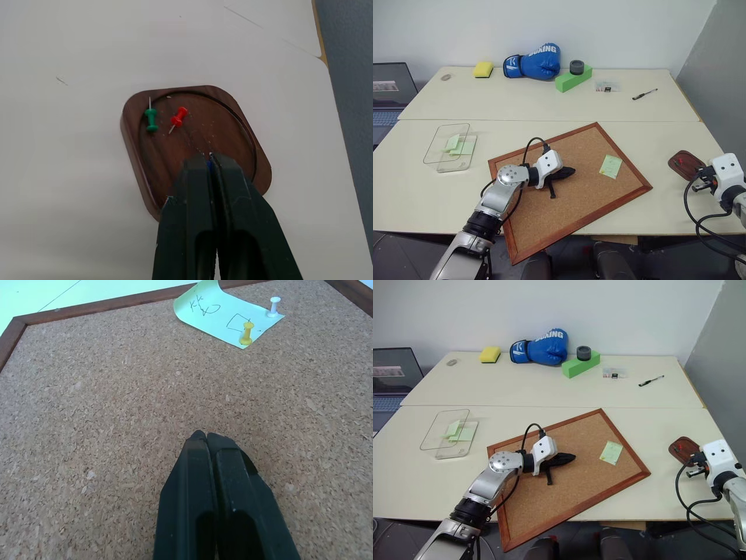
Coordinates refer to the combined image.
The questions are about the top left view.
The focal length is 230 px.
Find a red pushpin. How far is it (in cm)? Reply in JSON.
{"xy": [177, 118], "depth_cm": 16.0}
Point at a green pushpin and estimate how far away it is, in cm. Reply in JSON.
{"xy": [152, 119], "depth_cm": 15.1}
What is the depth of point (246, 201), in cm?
6.4
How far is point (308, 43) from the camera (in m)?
0.331
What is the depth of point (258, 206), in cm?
6.4
